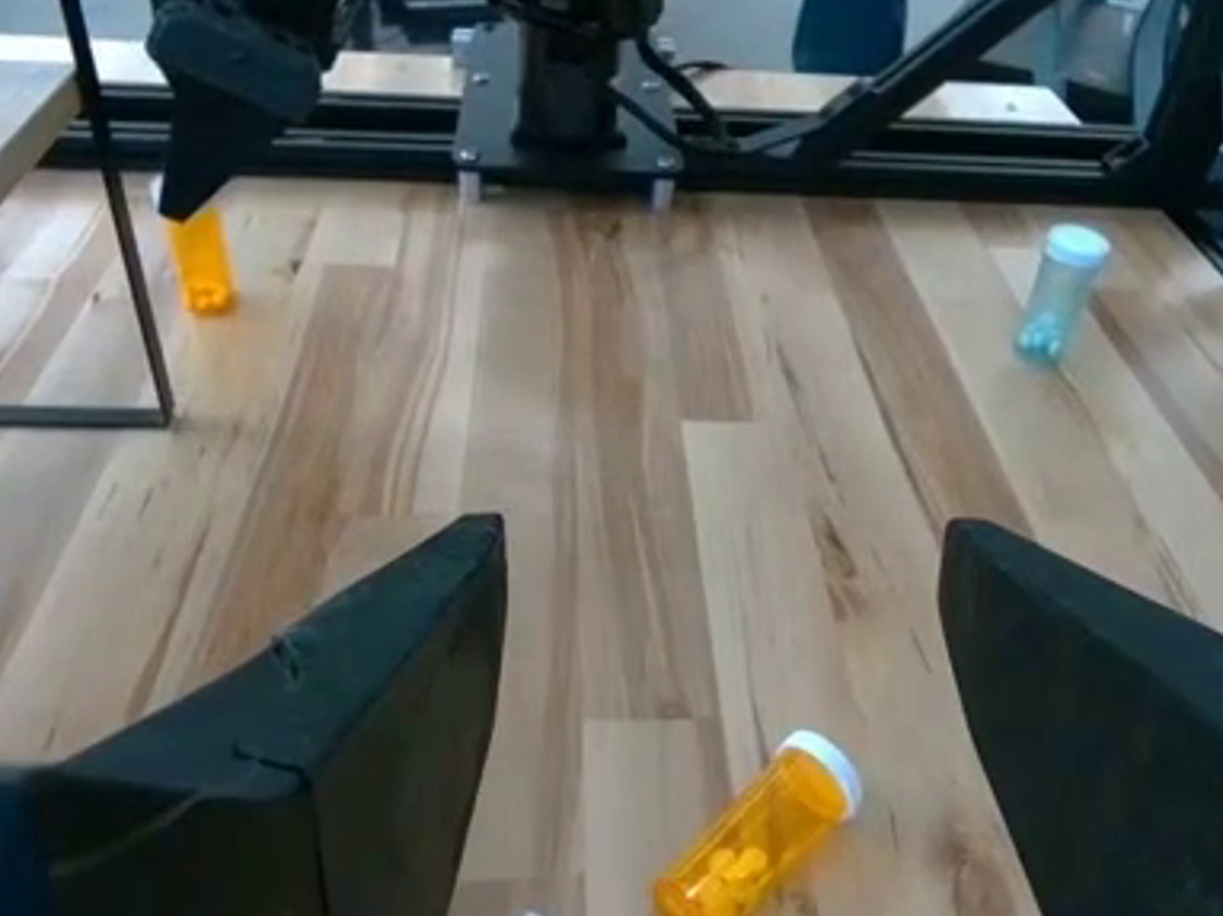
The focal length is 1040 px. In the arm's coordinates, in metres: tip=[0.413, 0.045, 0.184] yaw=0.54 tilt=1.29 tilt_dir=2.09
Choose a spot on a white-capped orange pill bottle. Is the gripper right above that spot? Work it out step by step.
White-capped orange pill bottle: pixel (803, 796)
Going straight down, the gripper lands: below the picture
Error right in the picture ≈ 0.044 m
Error up in the picture ≈ 0.088 m
Picture right, in the arm's axes = (cos(yaw), sin(yaw)) = (cos(0.54), sin(0.54)) = (0.858, 0.514)
Picture up, in the arm's axes = (-sin(yaw), cos(yaw)) = (-0.514, 0.858)
Move = error right × picture right + error up × picture up = 0.044 × (0.858, 0.514) + 0.088 × (-0.514, 0.858) = (-0.007, 0.098) m
Target = tip + move = (0.413, 0.045) + (-0.007, 0.098) = (0.406, 0.143) m
Distance to move = √((-0.007)² + 0.098²) = 0.098 m
Lined up (within 0.02 m)? 0.098 ≥ 0.02, so no
